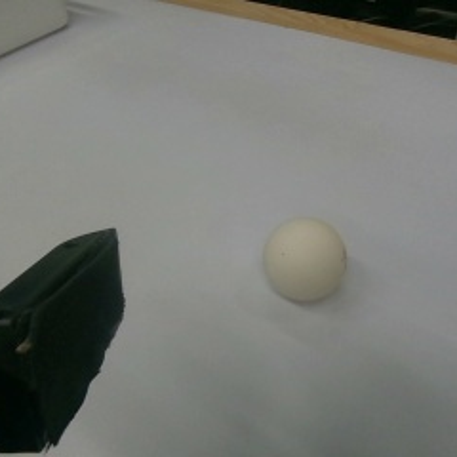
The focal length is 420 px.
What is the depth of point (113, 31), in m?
0.46
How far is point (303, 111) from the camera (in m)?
0.33
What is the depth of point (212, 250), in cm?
23.6
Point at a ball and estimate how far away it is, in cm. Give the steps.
Location: (307, 259)
Edges: (263, 259), (347, 259)
Span in pixels = 347 − 263 = 84 px
Physical span ≈ 3.9 cm
Depth = focal length × physical span ÷ span in pixels = 420 × 3.9 ÷ 84 = 19.5 cm
